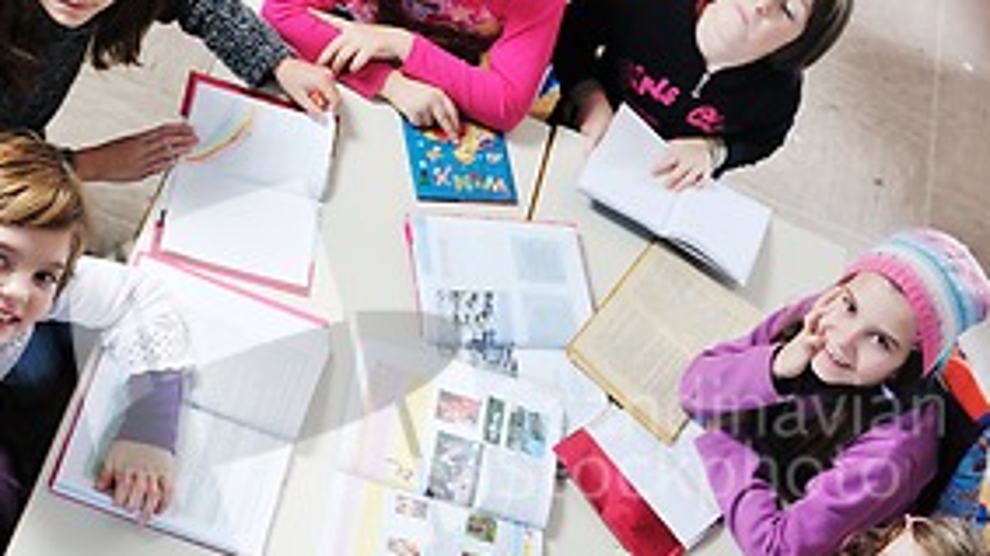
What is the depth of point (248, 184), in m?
2.25
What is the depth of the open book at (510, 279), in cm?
232.4
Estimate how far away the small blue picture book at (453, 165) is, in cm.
243.4
